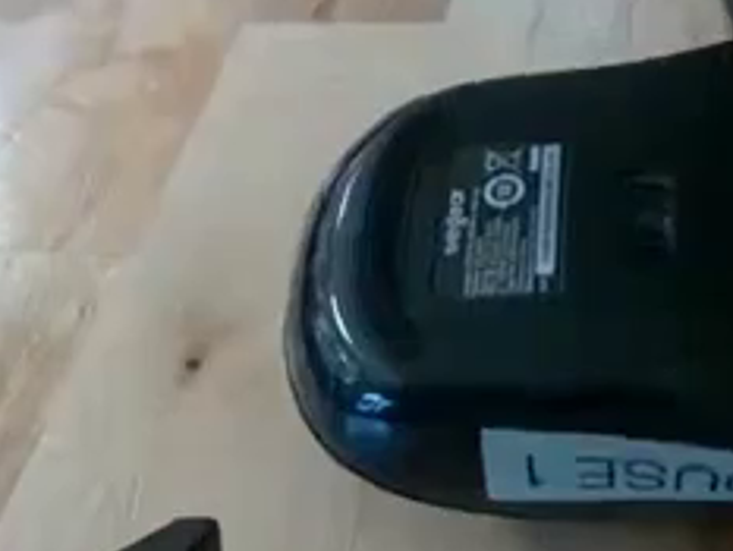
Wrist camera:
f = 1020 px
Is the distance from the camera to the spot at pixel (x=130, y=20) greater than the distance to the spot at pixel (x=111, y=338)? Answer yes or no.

Yes.

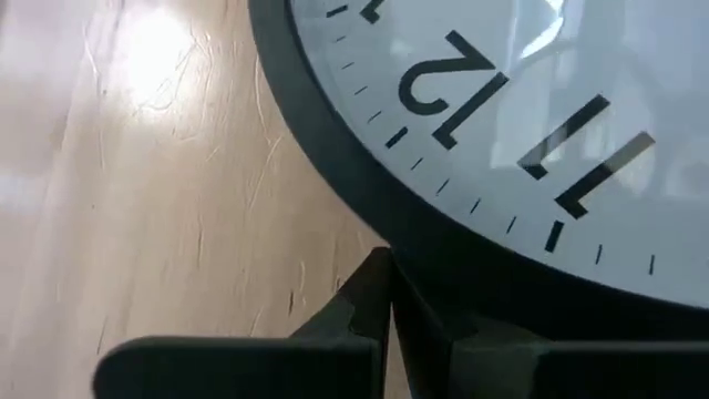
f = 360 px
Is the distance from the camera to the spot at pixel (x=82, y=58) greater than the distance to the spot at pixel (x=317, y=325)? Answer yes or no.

Yes.

